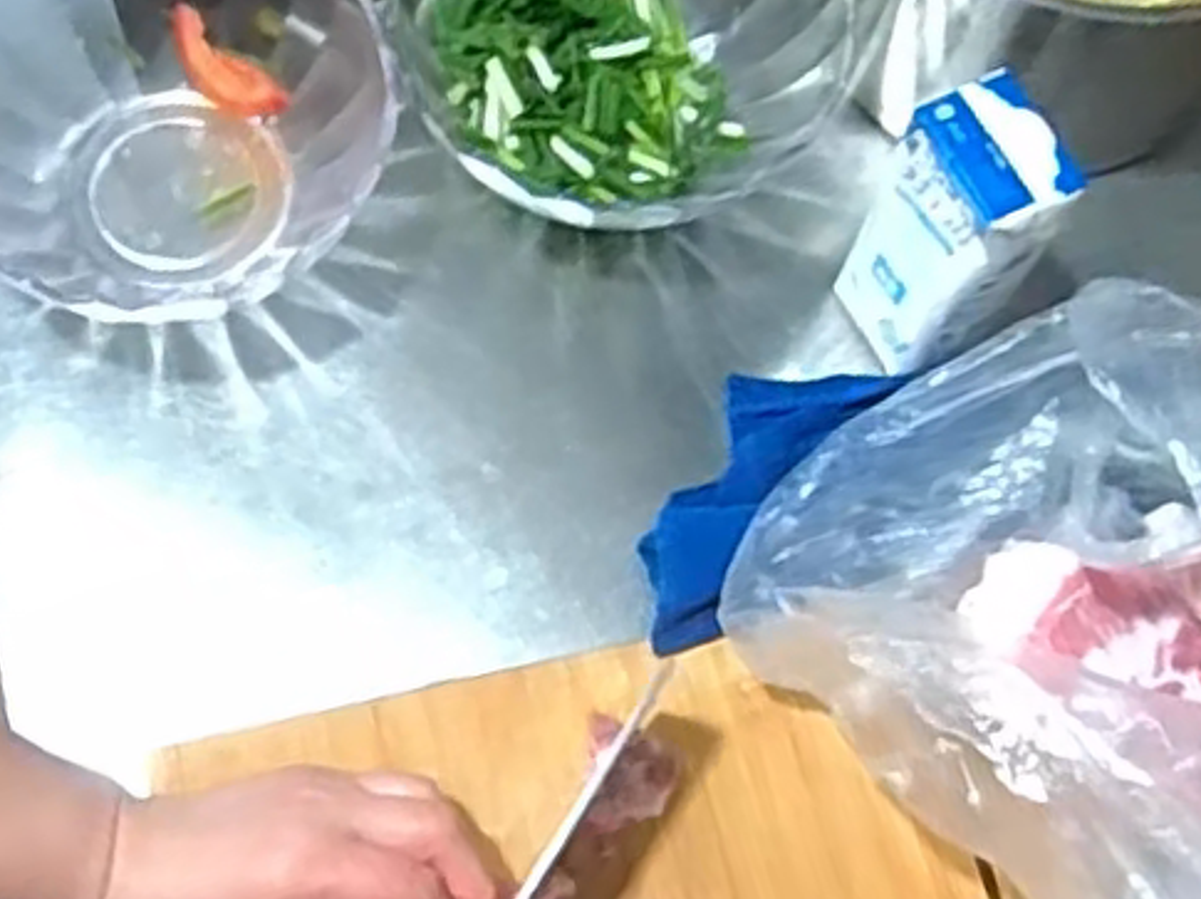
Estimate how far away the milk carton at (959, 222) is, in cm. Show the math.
Endpoints: (1029, 100), (873, 358)
Physical size ≈ 11.8 cm
Size in pixels = sqrt((1029 - 873)^2 + (358 - 100)^2) = 301 px
Focal length ≈ 1410 px
Distance = focal length * physical size / size in pixels = 1410 * 11.8 / 301 = 55.3 cm
